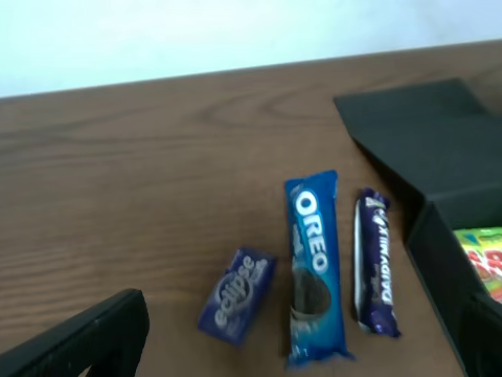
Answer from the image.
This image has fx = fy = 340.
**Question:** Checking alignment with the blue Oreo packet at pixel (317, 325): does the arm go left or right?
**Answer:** That's right.

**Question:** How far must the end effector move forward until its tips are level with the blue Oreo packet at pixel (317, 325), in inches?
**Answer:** 4.4 in along the approach axis.

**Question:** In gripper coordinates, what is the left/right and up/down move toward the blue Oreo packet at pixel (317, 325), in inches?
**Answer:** You'd move 0.5 in to the right and 5.1 in down.

